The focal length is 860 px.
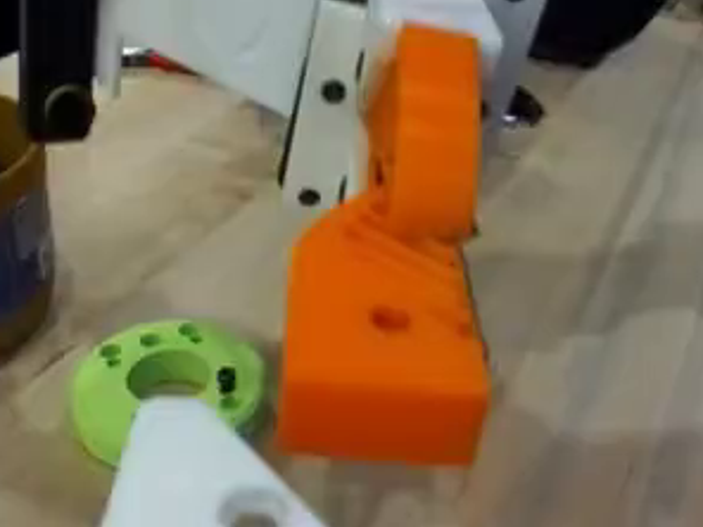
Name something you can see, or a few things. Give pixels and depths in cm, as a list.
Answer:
- wedge (381, 343): 16.0 cm
- holder (105, 399): 38.1 cm

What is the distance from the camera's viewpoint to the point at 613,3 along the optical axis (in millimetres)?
361

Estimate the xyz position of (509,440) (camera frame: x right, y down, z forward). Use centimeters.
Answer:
(7.3, 8.2, 39.6)

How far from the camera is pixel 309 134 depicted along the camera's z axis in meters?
0.291

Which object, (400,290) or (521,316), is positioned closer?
(400,290)

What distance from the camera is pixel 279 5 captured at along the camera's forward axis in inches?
11.69

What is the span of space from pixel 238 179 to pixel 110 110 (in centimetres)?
15.4

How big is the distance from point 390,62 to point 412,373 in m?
0.096

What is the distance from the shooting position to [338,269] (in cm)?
17.9

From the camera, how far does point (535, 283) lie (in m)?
0.504

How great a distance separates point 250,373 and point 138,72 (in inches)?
17.21

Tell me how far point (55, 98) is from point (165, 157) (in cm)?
27.7

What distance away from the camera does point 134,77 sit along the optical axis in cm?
74.3

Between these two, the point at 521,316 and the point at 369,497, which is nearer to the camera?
the point at 369,497

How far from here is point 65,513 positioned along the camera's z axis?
1.157 feet

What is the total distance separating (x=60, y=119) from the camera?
0.352 metres

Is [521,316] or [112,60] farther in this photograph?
[521,316]

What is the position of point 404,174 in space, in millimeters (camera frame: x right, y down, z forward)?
(12, -20, 192)
